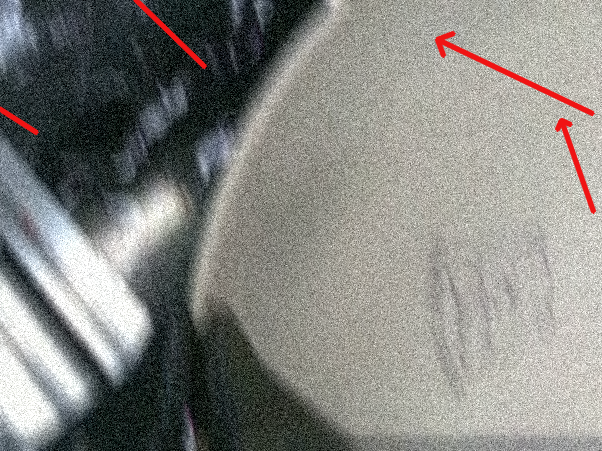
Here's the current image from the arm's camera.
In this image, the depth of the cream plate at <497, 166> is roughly 18 cm.
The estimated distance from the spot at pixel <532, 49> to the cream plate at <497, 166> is 3 cm.
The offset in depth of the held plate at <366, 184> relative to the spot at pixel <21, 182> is -19 cm.
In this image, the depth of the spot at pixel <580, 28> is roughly 18 cm.
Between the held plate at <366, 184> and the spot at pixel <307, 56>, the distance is 3 cm.
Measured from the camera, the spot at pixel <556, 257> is 19 cm away.
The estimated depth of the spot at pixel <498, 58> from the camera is 17 cm.
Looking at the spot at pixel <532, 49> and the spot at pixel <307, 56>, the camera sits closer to the spot at pixel <307, 56>.
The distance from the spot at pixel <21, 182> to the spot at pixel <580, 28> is 27 cm.
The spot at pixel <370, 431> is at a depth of 17 cm.
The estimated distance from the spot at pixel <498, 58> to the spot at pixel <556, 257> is 5 cm.
